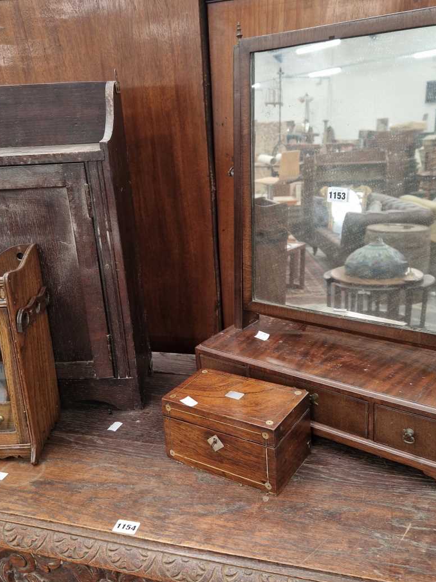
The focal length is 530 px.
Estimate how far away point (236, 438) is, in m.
0.971
